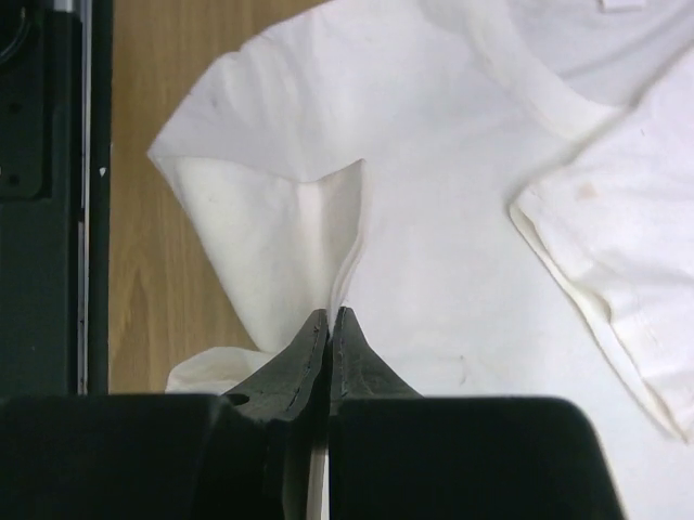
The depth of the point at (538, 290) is 249 mm.
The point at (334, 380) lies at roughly 84 mm from the camera.
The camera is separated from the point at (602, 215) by 247 mm.
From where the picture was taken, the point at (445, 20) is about 246 mm away.
